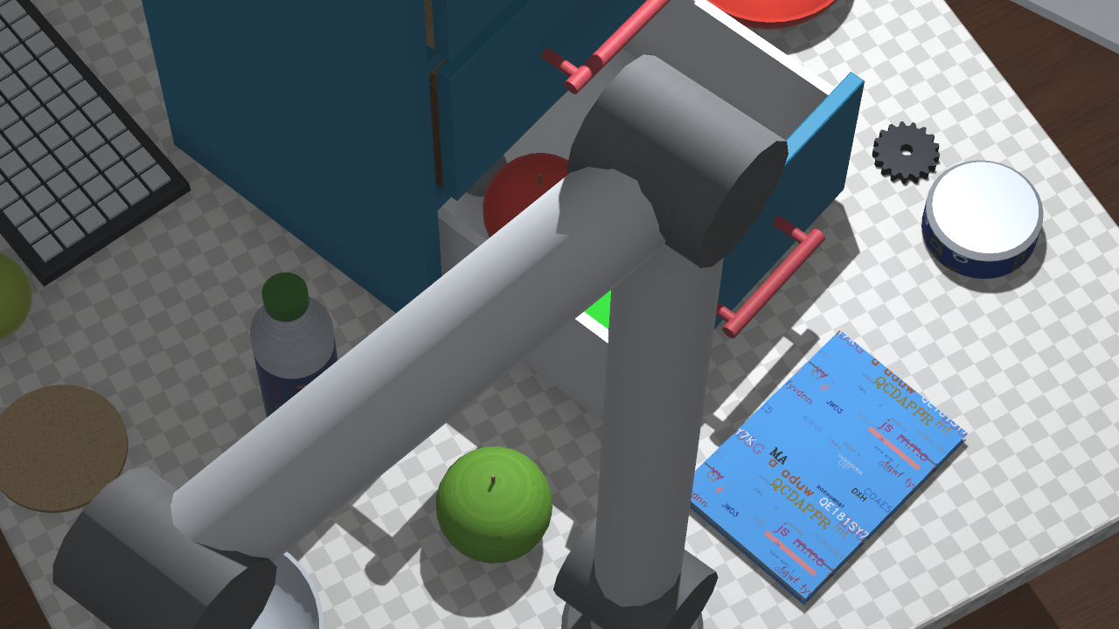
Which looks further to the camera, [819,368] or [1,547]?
[1,547]

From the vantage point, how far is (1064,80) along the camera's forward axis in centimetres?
308.9

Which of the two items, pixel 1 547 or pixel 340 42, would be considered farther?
pixel 1 547

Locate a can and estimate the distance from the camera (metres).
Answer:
(982,219), 1.941 metres

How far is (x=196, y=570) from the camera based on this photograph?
1.248 meters

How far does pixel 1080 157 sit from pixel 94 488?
1515 millimetres

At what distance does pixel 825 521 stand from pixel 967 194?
275 millimetres

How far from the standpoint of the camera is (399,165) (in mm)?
1741

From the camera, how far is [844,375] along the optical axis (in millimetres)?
1907

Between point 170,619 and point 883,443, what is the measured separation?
75.8 cm

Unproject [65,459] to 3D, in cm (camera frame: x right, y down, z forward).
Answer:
(-34.6, 10.1, 187.9)

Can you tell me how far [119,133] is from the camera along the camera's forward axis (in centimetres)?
199.5

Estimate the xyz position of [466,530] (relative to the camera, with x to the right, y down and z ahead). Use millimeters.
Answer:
(-62, 145, 1797)

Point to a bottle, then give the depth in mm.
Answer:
[289,340], 1770 mm

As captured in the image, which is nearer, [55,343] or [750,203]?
[750,203]

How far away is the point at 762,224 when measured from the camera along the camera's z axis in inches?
73.05

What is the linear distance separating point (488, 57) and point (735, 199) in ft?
1.475

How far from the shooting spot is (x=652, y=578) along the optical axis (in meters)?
1.657

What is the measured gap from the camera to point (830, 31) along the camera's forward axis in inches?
81.11
